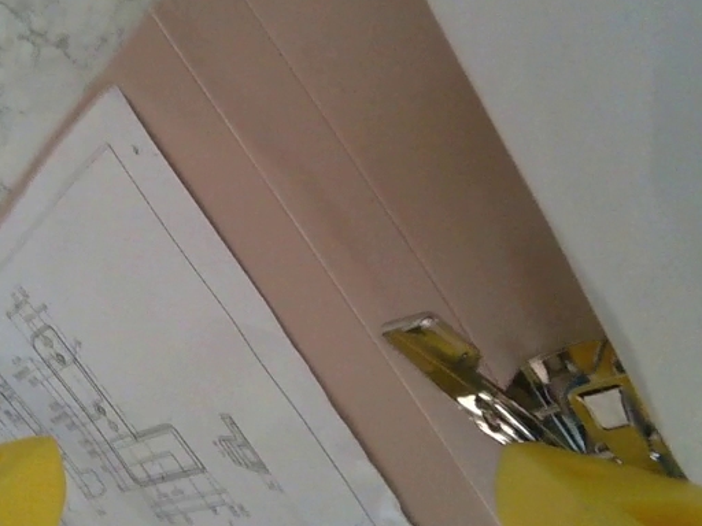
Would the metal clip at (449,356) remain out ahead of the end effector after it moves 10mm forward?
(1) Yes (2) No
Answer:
(1) Yes
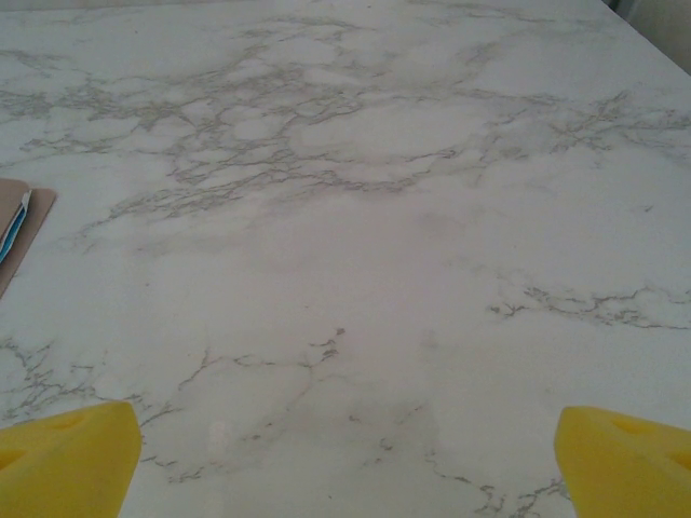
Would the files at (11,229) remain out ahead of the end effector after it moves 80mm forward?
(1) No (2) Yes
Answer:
(2) Yes
